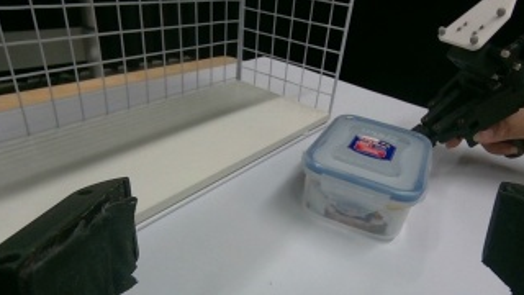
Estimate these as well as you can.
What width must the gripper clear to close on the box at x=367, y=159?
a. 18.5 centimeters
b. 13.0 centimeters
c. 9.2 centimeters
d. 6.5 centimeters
c. 9.2 centimeters
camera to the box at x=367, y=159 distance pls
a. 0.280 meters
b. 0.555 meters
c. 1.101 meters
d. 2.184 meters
a. 0.280 meters
